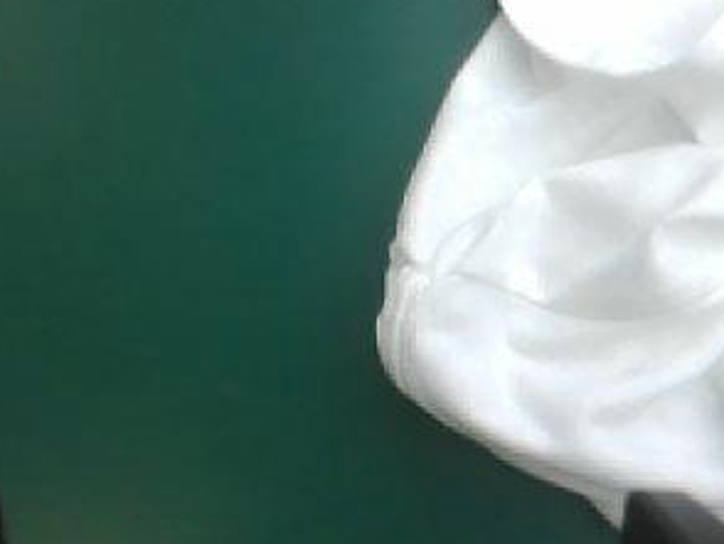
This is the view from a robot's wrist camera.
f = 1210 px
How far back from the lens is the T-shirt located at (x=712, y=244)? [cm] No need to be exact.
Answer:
Approx. 31 centimetres.
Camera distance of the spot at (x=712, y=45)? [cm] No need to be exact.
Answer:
Approx. 31 centimetres.
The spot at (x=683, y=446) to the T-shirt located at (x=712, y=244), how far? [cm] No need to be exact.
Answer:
Approx. 5 centimetres.
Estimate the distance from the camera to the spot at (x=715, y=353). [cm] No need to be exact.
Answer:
Approx. 30 centimetres.
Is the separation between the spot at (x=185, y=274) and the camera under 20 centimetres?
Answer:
No.
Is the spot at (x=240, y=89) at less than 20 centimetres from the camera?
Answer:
No.
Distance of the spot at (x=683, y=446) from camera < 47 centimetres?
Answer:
Yes.
